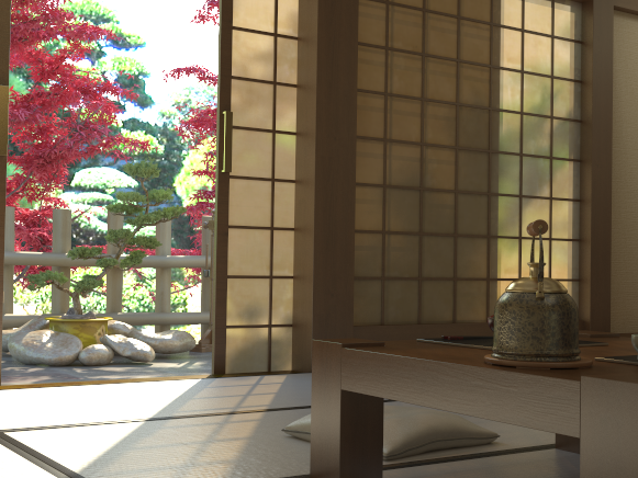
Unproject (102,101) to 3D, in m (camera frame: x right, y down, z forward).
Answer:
(-1.79, -1.14, 8.08)

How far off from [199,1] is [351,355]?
9678mm

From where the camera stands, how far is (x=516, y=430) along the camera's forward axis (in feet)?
10.6

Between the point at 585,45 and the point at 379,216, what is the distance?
1938 millimetres

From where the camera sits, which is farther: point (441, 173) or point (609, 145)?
point (609, 145)

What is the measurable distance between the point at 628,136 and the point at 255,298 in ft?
9.51

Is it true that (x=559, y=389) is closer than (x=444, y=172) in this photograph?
Yes

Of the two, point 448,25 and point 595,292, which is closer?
point 448,25

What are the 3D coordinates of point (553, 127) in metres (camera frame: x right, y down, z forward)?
(1.45, -0.69, 5.98)

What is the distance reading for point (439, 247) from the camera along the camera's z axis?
5466 millimetres

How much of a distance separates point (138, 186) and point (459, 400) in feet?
30.9

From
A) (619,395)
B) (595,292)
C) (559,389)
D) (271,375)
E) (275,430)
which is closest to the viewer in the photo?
(619,395)

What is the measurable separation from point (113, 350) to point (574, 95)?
3.30 meters

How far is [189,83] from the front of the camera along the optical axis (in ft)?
37.1

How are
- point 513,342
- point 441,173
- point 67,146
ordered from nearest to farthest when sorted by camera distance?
point 513,342 < point 441,173 < point 67,146

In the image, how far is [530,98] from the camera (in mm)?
5876

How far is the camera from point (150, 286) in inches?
437

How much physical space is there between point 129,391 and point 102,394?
0.12 m

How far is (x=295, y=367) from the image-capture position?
5.00 meters

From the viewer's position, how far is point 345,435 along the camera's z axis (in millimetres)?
2327

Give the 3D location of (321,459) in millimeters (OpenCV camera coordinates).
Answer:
(6, 542, 2384)

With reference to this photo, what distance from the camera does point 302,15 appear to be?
505cm

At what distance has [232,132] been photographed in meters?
4.81
